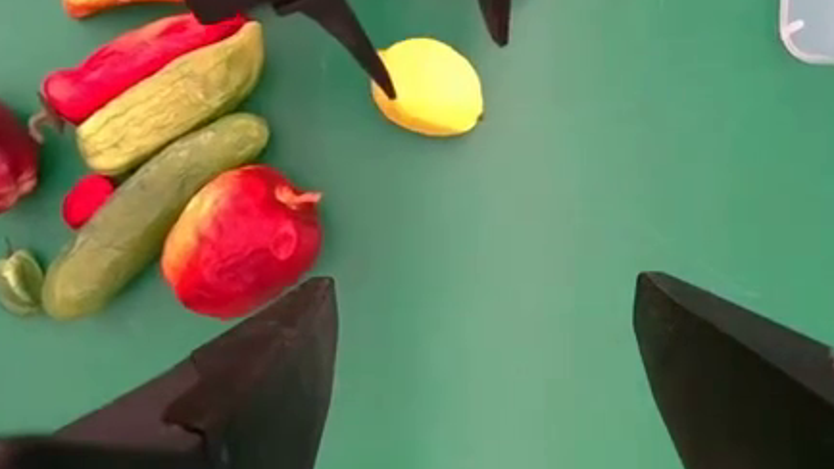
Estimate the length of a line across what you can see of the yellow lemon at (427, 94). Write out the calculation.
Real size ≈ 5.7 cm
Opposite edges: (427, 39), (427, 135)
Size in the image = 135 - 39 = 96 px
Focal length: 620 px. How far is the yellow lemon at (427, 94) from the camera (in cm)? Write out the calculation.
Depth = focal length * real size / size in the image = 620 * 5.7 / 96 = 36.8 cm
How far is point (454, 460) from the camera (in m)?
0.40
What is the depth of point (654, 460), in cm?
40.1
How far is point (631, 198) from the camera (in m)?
0.41
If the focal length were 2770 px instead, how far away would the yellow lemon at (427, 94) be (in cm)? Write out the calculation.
Depth = focal length * real size / size in the image = 2770 * 5.7 / 96 = 164.5 cm
